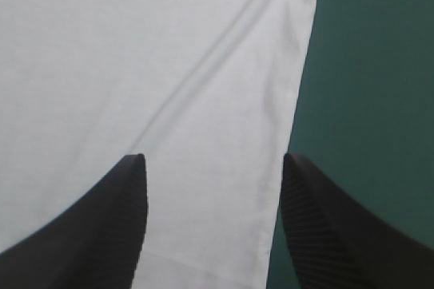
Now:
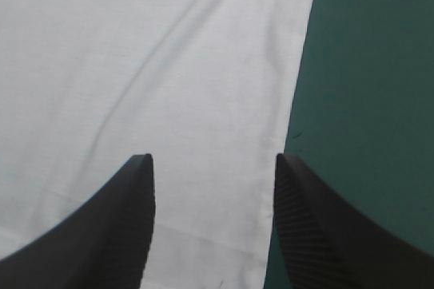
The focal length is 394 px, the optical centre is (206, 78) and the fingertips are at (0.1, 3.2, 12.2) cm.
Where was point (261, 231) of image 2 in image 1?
[260, 266]
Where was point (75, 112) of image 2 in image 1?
[94, 155]
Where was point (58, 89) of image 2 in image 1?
[79, 134]
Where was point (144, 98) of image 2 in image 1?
[156, 144]
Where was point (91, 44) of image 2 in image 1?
[110, 95]
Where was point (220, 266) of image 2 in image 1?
out of view
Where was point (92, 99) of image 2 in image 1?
[109, 144]
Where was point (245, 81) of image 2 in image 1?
[246, 131]
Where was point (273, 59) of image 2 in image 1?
[270, 112]
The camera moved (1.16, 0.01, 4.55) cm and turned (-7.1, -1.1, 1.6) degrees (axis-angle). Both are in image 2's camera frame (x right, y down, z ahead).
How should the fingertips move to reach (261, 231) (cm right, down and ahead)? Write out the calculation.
Same point in image 1: (260, 266)
Lens distortion: small
With the camera's turn undone = (260, 266) rotated by (7.1, 1.1, -1.6) degrees = (269, 208)
Parallax in y = 208 - 231 = -23 px
Pixels from centre = 208 - 78 = 130 px
Depth = (focal length * move down - pixels from centre * move ahead) / parallax = (394 * 0.01 - 130 * 4.55) / (-23) = (3.94 - 591.5) / (-23) = -587.56 / (-23) = 25.5 cm
Right of the camera = (x - centre x) * depth / focal length = (261 - 206) * 25.5 / 394 = 3.6 cm
Down from the camera = (y - centre y) * depth / focal length = (231 - 78) * 25.5 / 394 = 9.9 cm
From the fingertips = (right, down, depth) - fingertips = (3.6, 9.9, 25.5) - (0.1, 3.2, 12.2) = (3.5, 6.7, 13.3) cm
Is that point where the fingertips would close? no
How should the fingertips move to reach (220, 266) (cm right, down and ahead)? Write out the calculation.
Same point in image 1: out of view, so can't triangulate
Estimated depth ≈ 25.2 cm
Right of the camera = (x - centre x) * depth / focal length = (220 - 206) * 25.2 / 394 = 0.9 cm
Down from the camera = (y - centre y) * depth / focal length = (266 - 78) * 25.2 / 394 = 12.0 cm
From the fingertips = (right, down, depth) - fingertips = (0.9, 12.0, 25.2) - (0.1, 3.2, 12.2) = (0.8, 8.8, 13.0) cm
Is that point where the fingertips would close? no
